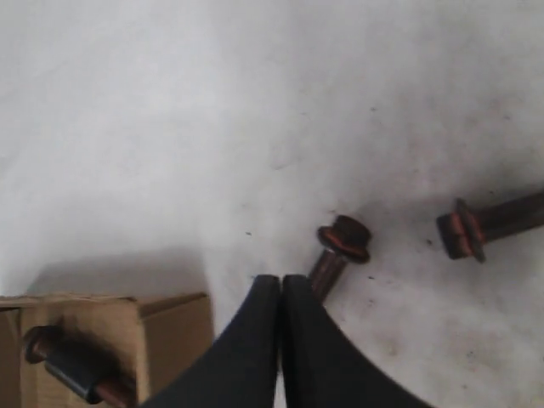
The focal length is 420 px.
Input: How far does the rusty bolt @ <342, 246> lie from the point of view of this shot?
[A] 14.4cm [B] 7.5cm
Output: [A]
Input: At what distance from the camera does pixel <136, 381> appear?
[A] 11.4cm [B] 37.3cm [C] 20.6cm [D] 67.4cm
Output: [C]
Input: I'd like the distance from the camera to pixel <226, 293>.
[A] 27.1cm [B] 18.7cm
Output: [B]
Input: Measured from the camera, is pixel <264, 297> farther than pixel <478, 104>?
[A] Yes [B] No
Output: [B]
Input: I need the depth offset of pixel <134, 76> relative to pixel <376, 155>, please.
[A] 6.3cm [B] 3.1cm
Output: [A]
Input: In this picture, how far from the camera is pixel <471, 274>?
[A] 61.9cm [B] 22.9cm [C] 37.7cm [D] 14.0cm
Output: [D]
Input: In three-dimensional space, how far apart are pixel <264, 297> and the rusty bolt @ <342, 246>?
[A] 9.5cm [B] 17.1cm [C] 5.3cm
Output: [C]
